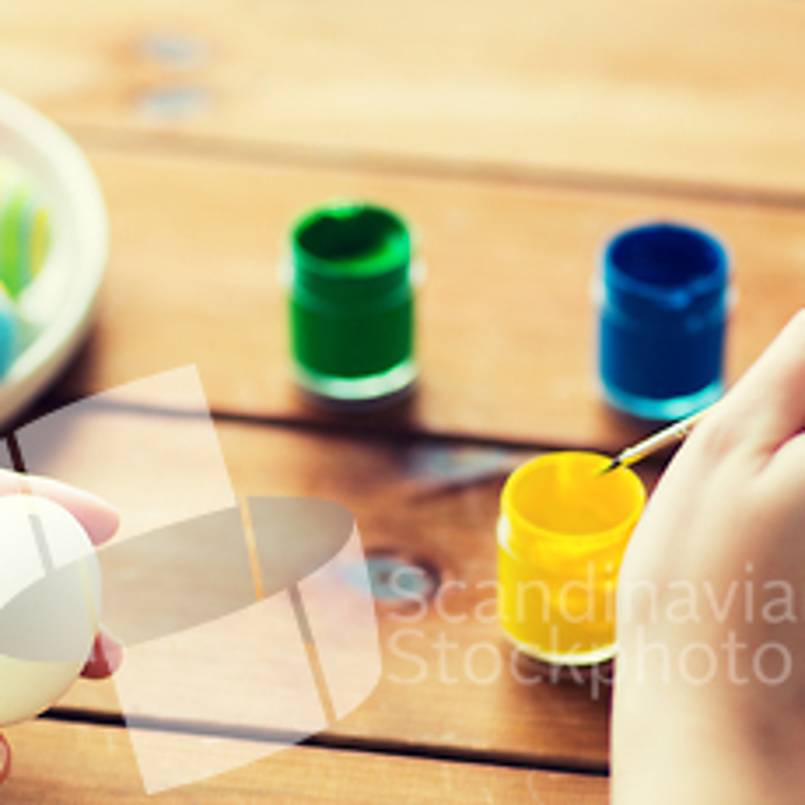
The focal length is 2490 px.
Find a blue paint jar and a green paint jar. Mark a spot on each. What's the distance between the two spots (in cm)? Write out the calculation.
Blue paint jar: at (663, 320), depth: about 65.0 cm
Green paint jar: at (351, 306), depth: about 66.0 cm
Difference across the image: about 8.2 cm
Depth difference = 66.0 - 65.0 = 1.0 cm
Distance = sqrt(difference across the image^2 + depth difference^2) = sqrt(8.2^2 + 1.0^2) = 8.3 cm
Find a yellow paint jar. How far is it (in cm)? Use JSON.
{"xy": [565, 554], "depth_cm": 59.0}
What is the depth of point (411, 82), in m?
0.774
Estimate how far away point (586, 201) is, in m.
0.735
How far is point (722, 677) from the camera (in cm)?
50.2
